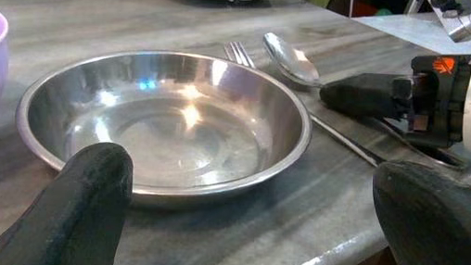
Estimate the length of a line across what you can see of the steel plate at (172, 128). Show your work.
True size ≈ 15.6 cm
Edges: (18, 128), (311, 128)
Apparent size = 311 - 18 = 293 px
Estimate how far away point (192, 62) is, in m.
0.274
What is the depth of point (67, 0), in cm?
46.8
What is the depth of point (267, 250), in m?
0.177
